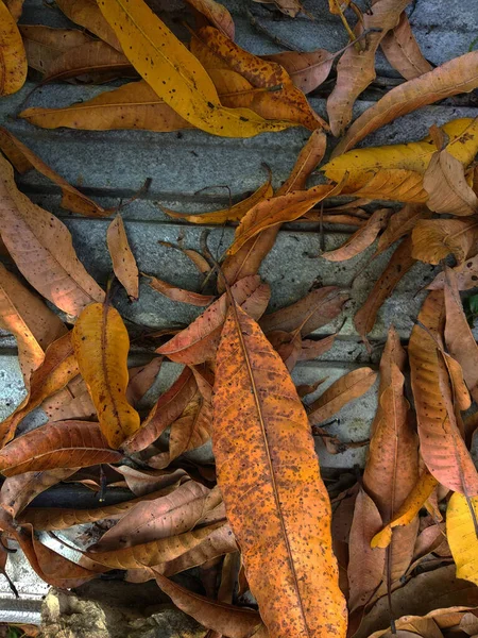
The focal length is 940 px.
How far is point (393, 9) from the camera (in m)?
0.554
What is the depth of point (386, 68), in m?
0.580
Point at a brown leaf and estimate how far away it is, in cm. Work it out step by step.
Location: (214, 321)
Edges: (170, 358), (266, 284)
Size in the image = sqrt((266 - 170)^2 + (358 - 284)^2) = 121 px
Real size: about 7.0 cm
Depth = focal length * real size / size in the image = 940 * 7.0 / 121 = 54.4 cm
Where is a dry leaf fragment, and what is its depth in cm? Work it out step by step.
Location: (105, 369)
Edges: (94, 303), (120, 445)
Size in the image = sqrt((120 - 94)^2 + (445 - 303)^2) = 144 px
Real size: about 8.3 cm
Depth = focal length * real size / size in the image = 940 * 8.3 / 144 = 54.2 cm
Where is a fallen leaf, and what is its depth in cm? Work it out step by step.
Location: (273, 486)
Edges: (232, 307), (305, 633)
Size in the image = sqrt((305 - 232)^2 + (633 - 307)^2) = 334 px
Real size: about 17.9 cm
Depth = focal length * real size / size in the image = 940 * 17.9 / 334 = 50.4 cm
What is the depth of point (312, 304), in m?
0.572
